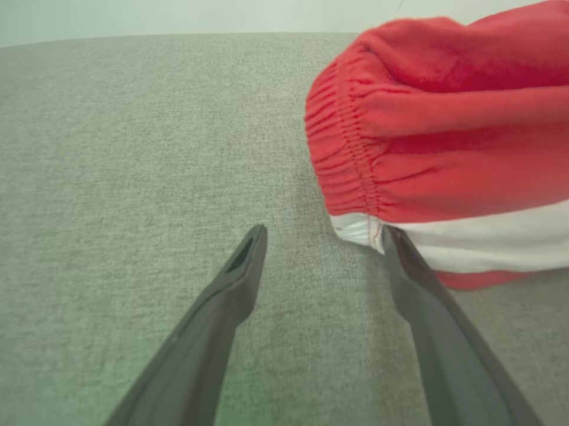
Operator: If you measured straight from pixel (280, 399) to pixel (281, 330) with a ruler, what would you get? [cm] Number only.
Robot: 2.2
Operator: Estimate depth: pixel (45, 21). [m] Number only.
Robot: 0.470
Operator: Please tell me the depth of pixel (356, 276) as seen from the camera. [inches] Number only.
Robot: 4.4
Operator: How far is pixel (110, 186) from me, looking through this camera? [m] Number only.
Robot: 0.148
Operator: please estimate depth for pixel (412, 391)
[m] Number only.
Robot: 0.087
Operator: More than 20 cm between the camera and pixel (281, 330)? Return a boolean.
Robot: False
